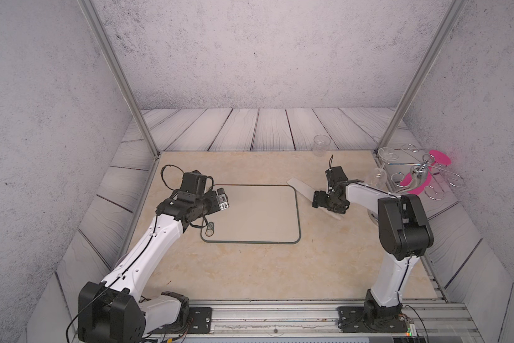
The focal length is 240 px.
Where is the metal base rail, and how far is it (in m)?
(426, 318), 0.757 m
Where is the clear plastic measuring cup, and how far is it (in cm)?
(321, 142), 122.1 cm
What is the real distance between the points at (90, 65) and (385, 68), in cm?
108.2
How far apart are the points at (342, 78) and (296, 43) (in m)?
0.249
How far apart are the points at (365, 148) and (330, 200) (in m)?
0.556
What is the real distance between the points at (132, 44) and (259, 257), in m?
0.916
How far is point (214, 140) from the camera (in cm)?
122.2
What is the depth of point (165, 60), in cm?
91.8
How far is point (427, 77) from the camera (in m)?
0.929
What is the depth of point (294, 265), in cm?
86.7
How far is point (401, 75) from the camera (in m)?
0.962
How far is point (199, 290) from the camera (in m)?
0.815
